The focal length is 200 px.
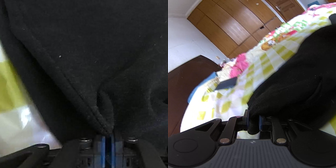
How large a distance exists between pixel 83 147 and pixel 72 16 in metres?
0.133

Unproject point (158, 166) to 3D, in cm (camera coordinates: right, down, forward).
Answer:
(2.7, 3.1, 6.7)

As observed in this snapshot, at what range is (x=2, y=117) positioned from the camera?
0.193 metres

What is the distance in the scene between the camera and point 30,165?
0.073 metres

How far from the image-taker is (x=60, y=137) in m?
0.173

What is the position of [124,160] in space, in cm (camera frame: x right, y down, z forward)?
(1.9, 3.8, 9.3)

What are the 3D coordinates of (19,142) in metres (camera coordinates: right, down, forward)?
(-0.063, 0.056, 0.181)

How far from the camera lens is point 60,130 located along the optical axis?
0.572 ft

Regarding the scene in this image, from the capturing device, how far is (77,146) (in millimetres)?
92

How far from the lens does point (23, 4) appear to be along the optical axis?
185 millimetres

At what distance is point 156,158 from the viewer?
73 millimetres

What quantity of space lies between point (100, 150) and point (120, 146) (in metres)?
0.011

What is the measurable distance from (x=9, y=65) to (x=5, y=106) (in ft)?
0.144

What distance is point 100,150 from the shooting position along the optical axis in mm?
98

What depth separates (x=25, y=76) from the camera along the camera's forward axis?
7.47 inches

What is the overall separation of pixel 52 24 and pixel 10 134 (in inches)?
4.47

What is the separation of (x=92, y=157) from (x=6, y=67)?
152 millimetres
